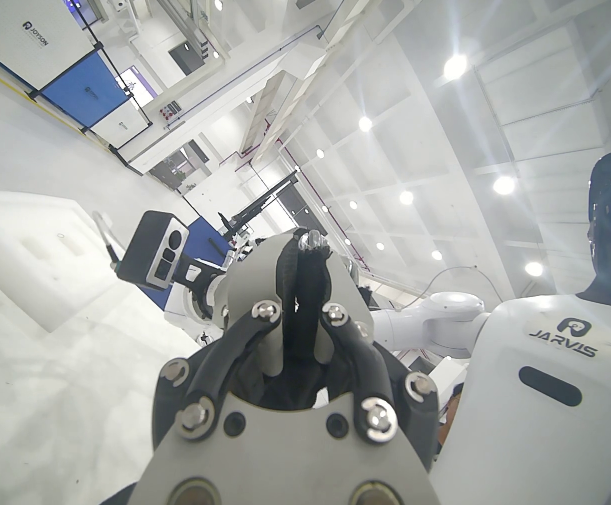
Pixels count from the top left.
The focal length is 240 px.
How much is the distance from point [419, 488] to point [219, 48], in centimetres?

Estimated: 572.9 centimetres.

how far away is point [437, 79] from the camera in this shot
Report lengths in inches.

Depth: 108.2 inches.

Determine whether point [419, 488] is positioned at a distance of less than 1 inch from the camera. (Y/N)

N

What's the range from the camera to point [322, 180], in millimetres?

Approximately 6362 millimetres.

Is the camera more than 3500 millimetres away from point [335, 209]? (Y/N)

Y

